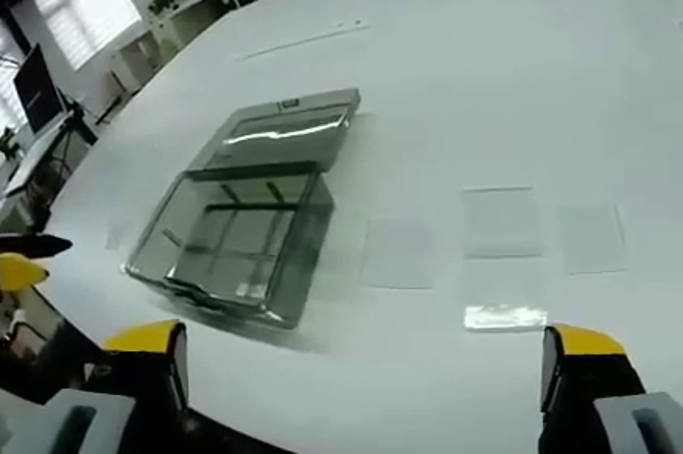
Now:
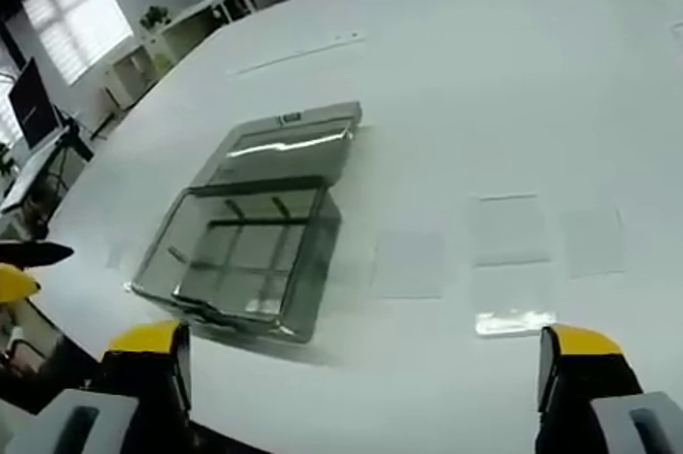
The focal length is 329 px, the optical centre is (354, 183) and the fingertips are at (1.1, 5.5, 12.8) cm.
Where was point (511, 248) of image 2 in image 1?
[504, 241]
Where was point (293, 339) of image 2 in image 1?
[280, 325]
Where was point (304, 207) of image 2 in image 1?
[296, 193]
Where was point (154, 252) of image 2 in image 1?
[150, 234]
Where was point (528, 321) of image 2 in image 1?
[518, 316]
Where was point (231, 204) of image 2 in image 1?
[226, 188]
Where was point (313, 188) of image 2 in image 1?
[305, 174]
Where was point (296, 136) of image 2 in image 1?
[293, 122]
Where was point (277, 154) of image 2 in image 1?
[272, 142]
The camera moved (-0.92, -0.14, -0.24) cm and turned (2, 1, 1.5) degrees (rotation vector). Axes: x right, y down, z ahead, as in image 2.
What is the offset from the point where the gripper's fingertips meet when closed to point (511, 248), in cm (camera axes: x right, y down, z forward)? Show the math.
Match in image 1: (504, 241)
Lens distortion: too large to triangulate
Estimated depth ≈ 20.3 cm
Right of the camera ≈ 10.7 cm
Down from the camera ≈ 4.4 cm
Offset = (right, down, depth) - fingertips = (10.7, 4.4, 20.3) - (1.1, 5.5, 12.8) = (9.6, -1.1, 7.5) cm
If I closed now, would that point be between the fingertips? no
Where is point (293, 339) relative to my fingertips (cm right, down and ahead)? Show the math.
Match in image 1: (280, 325)
Lens distortion: significant, but it mostly cancels in the depth
Without the rotation = (280, 325) rotated by (-2, -1, -1.5) degrees = (277, 341)
Shift in x = 277 - 293 = -16 px
Pixels from centre = 277 - 354 = -77 px
Depth = (focal length · move right - pixels from centre · move ahead) / shift = (329 · (-0.92) - (-77) · (-0.24)) / (-16) = (-302.68 - 18.48) / (-16) = -321.16 / (-16) = 20.1 cm
Right of the camera ≈ -4.1 cm
Down from the camera ≈ 10.6 cm
Offset = (right, down, depth) - fingertips = (-4.1, 10.6, 20.1) - (1.1, 5.5, 12.8) = (-5.2, 5.1, 7.3) cm
If I closed now, would that point be between the fingertips? no
